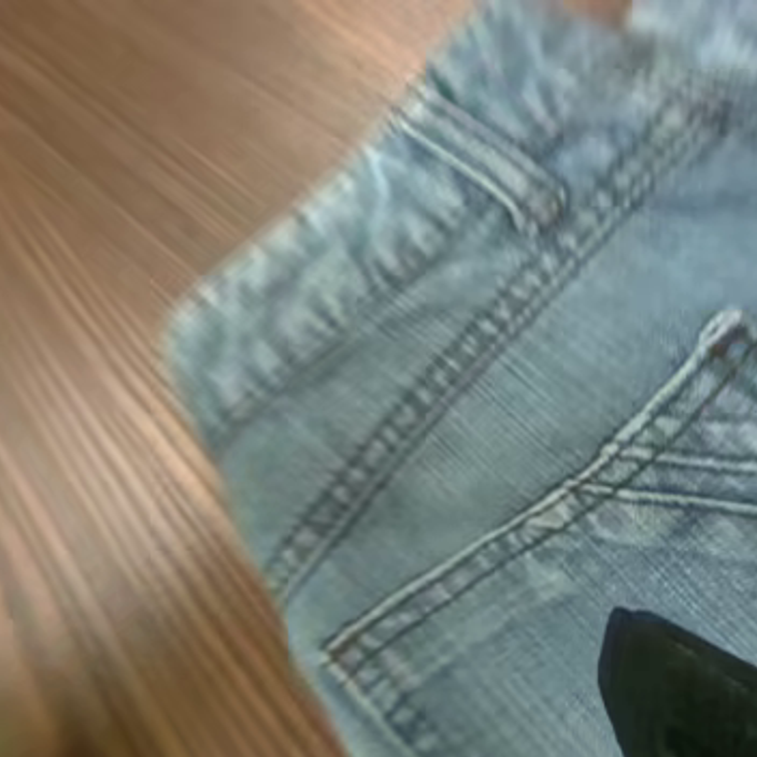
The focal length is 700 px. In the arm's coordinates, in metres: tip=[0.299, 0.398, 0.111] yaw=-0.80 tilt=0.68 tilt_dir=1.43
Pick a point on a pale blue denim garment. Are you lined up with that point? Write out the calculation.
Pale blue denim garment: pixel (577, 366)
Going straight down, the gripper lands at: (444, 554)
Offset right in the image: about 0.033 m
Offset up in the image: about 0.046 m
Image right, in the arm's axes = (cos(yaw), sin(yaw)) = (cos(-0.80), sin(-0.80)) = (0.697, -0.717)
Image up, in the arm's axes = (-sin(yaw), cos(yaw)) = (0.717, 0.697)
Move = offset right * image right + offset up * image up = 0.033 * (0.697, -0.717) + 0.046 * (0.717, 0.697) = (0.056, 0.008) m
New position = tip + move = (0.299, 0.398) + (0.056, 0.008) = (0.355, 0.406) m
Distance to move = sqrt(0.056^2 + 0.008^2) = 0.057 m
Lined up (within 0.02 m)? 0.057 >= 0.02, so no
